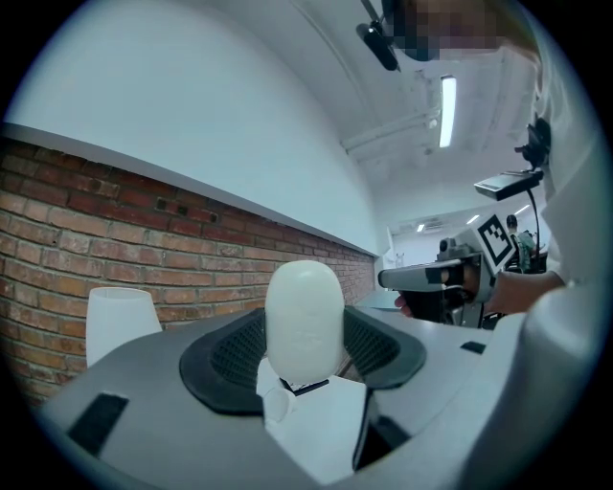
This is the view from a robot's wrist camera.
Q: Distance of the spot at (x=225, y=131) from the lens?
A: The camera is 40.9 cm from the spot at (x=225, y=131).
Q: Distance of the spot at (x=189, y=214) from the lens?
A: The camera is 42.1 cm from the spot at (x=189, y=214).
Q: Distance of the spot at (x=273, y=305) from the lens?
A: The camera is 9.1 cm from the spot at (x=273, y=305).
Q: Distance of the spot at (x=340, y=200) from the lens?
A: The camera is 124.4 cm from the spot at (x=340, y=200).
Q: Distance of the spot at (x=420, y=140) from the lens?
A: The camera is 178.8 cm from the spot at (x=420, y=140).
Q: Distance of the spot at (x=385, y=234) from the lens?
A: The camera is 287.4 cm from the spot at (x=385, y=234).
